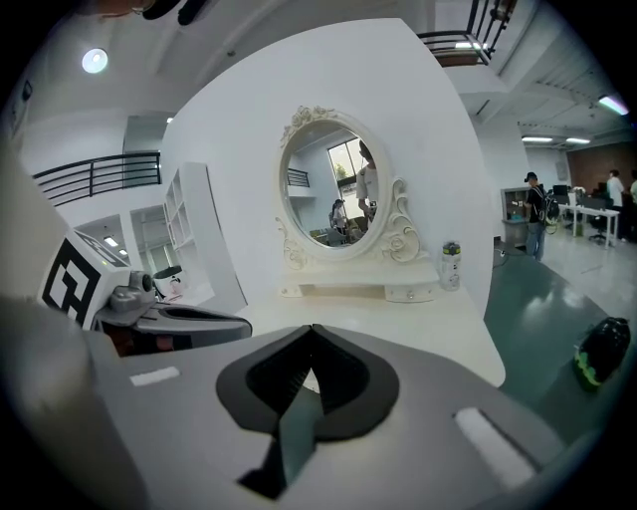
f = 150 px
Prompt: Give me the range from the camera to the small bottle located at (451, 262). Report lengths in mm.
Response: 396

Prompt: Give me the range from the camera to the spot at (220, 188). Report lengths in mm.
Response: 1039

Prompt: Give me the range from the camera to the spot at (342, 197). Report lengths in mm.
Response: 613

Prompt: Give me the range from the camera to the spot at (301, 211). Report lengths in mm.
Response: 737

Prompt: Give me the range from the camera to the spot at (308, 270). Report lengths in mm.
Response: 768

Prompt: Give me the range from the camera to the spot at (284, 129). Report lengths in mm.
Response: 608

